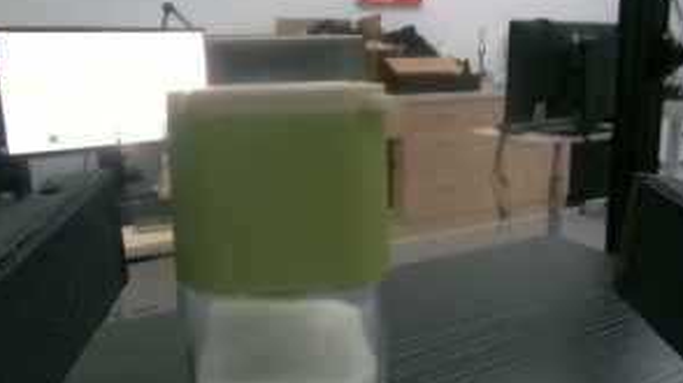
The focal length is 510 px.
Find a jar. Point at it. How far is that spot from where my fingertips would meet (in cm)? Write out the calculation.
Where the fingertips would meet: at (359, 185), depth ≈ 11.4 cm
Jar: at (275, 256), depth ≈ 12.8 cm
Ahead = object depth - fingertip depth = 12.8 - 11.4 = 1.4 cm
Right of the fingertips ≈ -2.0 cm
Down from the fingertips ≈ 1.9 cm
Straight-line distance = √(ahead² + right² + down²) = √(1.4² + (-2.0)² + 1.9²) = 3.1 cm
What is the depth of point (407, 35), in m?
3.126
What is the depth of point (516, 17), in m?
3.667
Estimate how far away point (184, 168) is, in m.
0.126
